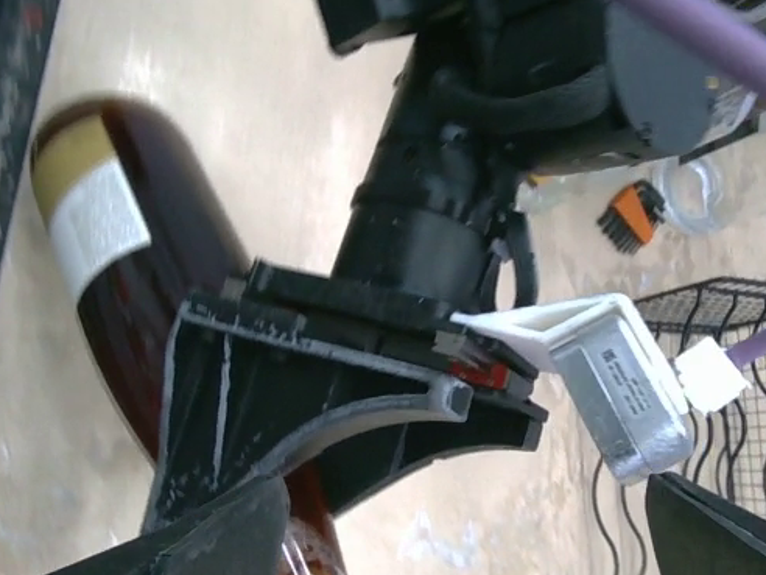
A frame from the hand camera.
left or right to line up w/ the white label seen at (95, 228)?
Left.
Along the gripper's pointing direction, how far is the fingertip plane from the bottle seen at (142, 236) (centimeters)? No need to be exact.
14 cm.
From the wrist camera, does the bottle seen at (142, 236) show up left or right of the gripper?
Left.
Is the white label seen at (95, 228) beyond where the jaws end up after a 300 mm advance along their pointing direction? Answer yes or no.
No.
